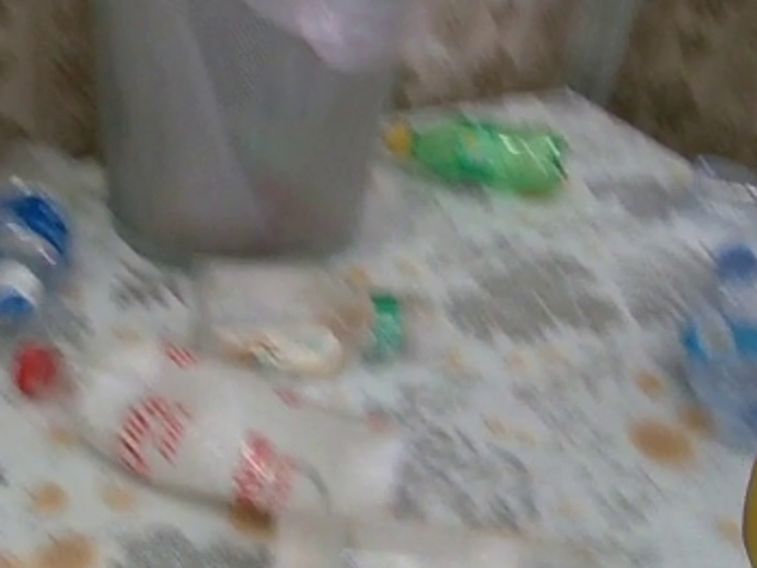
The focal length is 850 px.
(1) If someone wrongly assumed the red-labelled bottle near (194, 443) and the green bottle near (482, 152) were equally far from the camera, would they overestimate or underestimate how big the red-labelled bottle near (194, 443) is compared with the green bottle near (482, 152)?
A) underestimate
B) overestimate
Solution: B
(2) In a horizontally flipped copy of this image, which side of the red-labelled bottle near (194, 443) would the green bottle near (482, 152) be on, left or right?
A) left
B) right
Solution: A
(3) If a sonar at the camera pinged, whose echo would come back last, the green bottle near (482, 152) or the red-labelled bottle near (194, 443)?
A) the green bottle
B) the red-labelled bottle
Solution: A
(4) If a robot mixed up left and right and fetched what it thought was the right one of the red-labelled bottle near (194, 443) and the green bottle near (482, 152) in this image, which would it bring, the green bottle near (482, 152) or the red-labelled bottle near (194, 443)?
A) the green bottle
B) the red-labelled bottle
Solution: B
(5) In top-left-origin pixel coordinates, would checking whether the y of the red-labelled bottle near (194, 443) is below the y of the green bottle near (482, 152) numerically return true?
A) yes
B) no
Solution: B
